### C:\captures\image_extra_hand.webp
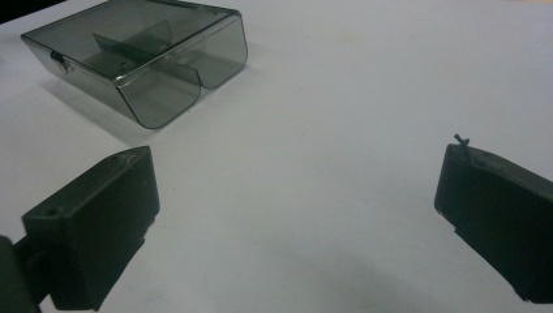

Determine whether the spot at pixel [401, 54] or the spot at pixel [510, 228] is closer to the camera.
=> The spot at pixel [510, 228] is in front.
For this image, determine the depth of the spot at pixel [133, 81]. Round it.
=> It's about 0.19 metres away.
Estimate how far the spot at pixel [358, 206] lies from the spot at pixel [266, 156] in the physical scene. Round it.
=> It comes to 0.07 metres.
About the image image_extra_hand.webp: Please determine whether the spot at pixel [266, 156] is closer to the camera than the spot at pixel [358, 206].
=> nope
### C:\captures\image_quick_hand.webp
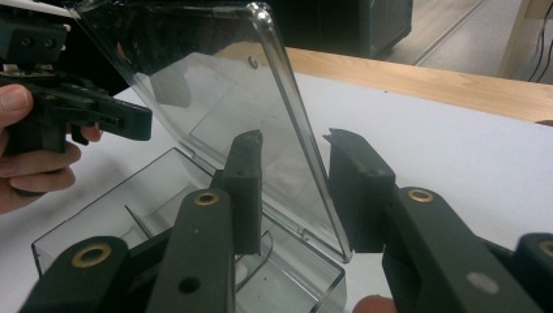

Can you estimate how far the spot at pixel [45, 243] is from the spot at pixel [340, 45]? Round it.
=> Looks like 1.52 metres.
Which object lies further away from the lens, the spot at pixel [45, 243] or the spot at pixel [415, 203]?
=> I'd go with the spot at pixel [45, 243].
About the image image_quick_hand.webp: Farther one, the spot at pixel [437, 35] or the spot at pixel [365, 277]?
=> The spot at pixel [437, 35] is the farther one.
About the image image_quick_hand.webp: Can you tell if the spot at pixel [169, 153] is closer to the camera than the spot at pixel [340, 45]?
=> yep
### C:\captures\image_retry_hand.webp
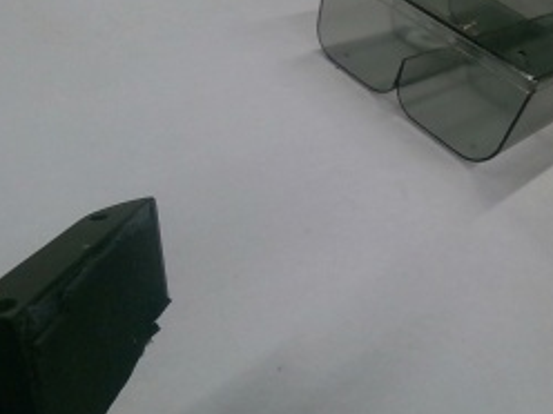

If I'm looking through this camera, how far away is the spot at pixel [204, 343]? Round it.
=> About 0.14 metres from the camera.
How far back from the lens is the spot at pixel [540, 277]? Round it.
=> Roughly 0.17 metres.
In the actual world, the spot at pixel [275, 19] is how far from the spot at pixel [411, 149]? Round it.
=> Close to 0.13 metres.
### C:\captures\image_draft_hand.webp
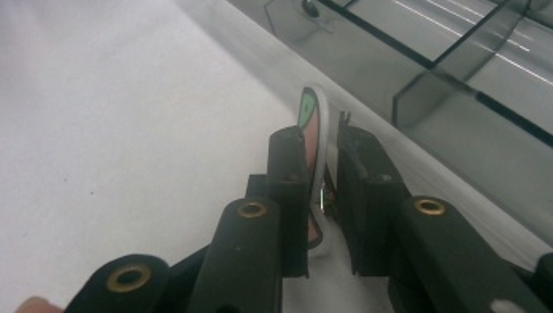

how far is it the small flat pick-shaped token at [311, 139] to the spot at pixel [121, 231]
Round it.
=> They're about 0.07 metres apart.
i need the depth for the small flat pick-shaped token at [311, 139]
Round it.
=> 0.10 metres or so.
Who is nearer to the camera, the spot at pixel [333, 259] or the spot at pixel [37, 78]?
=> I'd say the spot at pixel [333, 259].
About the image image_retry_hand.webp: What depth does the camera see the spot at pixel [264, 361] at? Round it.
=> Looks like 0.14 metres.
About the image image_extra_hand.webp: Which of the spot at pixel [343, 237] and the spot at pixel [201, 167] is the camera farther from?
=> The spot at pixel [201, 167].
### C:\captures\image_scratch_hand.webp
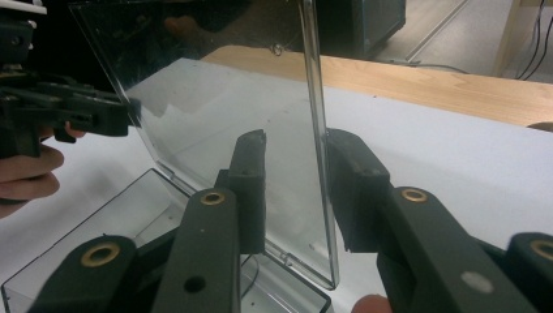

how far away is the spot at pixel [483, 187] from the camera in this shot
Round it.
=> I'd estimate 0.20 metres.
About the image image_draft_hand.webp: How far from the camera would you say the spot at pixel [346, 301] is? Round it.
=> That's 0.09 metres.
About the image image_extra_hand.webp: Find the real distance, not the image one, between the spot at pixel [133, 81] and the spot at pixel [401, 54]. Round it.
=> My estimate is 0.22 metres.
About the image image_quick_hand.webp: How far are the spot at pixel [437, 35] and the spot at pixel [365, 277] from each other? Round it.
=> Looks like 2.10 metres.
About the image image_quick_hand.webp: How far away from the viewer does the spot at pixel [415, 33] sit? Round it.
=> 1.90 metres from the camera.
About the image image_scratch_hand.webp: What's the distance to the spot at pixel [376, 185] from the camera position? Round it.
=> I'd say 0.08 metres.
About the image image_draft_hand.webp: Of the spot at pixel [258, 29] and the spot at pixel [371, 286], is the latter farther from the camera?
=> nope
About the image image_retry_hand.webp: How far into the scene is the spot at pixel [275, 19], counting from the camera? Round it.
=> About 0.29 metres.
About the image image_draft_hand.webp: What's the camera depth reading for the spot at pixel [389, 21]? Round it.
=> 0.13 metres from the camera.
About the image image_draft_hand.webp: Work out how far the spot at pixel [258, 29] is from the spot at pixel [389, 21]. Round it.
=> Roughly 0.06 metres in a straight line.
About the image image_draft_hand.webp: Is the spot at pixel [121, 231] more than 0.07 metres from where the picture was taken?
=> yep
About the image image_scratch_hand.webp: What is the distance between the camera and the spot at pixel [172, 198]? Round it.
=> The camera is 0.26 metres from the spot at pixel [172, 198].
